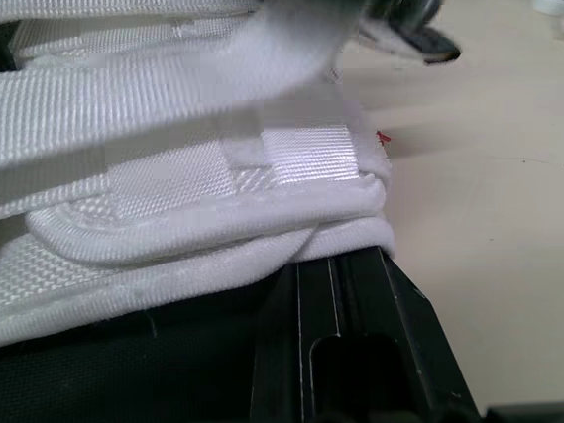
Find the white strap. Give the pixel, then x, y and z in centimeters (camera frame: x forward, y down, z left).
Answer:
(226,171), at (7.5, -0.8, 1.1)

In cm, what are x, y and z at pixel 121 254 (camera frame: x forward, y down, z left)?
(7.0, 0.8, 2.8)

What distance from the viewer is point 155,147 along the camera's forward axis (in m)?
0.074

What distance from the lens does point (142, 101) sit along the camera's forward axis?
0.228ft

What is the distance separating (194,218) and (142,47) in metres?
0.040

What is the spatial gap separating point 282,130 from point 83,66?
0.040 m

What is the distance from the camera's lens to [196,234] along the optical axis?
7.0cm

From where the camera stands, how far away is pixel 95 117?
68 mm

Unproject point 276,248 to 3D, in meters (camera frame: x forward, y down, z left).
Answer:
(0.071, 0.007, 0.001)

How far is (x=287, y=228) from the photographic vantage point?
0.071m

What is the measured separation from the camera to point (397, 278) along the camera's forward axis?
2.73 inches

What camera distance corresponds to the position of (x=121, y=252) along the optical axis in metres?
0.070

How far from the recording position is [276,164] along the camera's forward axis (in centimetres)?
7.6

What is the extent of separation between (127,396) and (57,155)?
49 millimetres

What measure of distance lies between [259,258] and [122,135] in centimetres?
3.2
